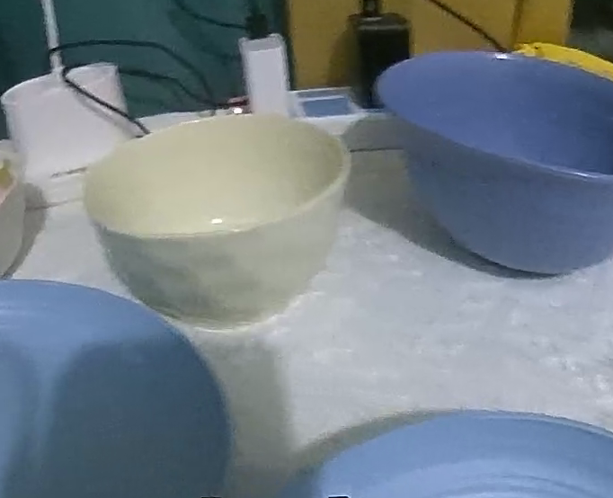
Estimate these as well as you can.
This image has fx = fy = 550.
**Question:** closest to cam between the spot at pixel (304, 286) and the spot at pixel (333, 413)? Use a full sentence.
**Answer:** The spot at pixel (304, 286) and the spot at pixel (333, 413) differ in depth, and the closer of them is the spot at pixel (333, 413).

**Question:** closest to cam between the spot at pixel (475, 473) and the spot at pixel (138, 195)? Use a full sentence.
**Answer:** The spot at pixel (475, 473) and the spot at pixel (138, 195) differ in depth, and the closer of them is the spot at pixel (475, 473).

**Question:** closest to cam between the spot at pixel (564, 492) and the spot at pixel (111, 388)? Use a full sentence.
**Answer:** The spot at pixel (564, 492) and the spot at pixel (111, 388) differ in depth, and the closer of them is the spot at pixel (564, 492).

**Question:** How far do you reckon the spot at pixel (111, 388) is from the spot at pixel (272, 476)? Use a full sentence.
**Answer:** A string stretched from the spot at pixel (111, 388) to the spot at pixel (272, 476) would measure 7.4 cm.

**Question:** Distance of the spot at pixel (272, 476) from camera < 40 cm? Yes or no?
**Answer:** Yes

